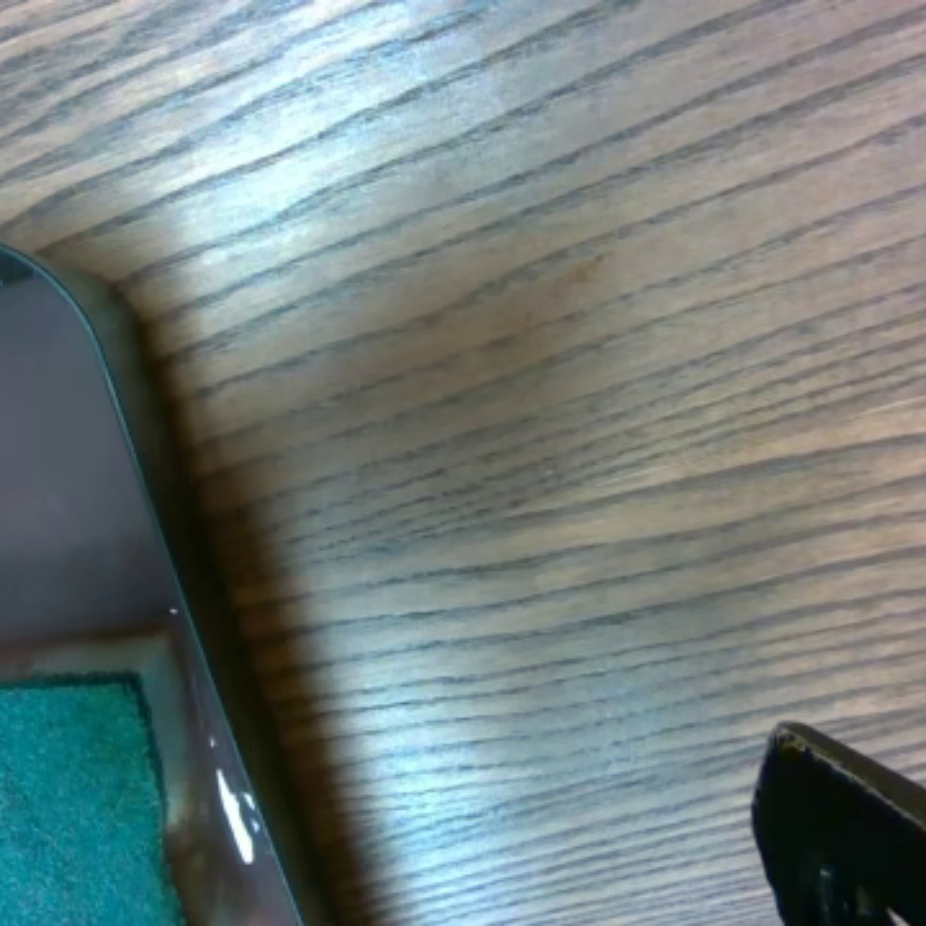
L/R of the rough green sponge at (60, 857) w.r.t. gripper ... left
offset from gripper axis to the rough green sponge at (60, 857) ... left 63 mm / down 81 mm
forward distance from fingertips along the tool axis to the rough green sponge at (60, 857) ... 55 mm
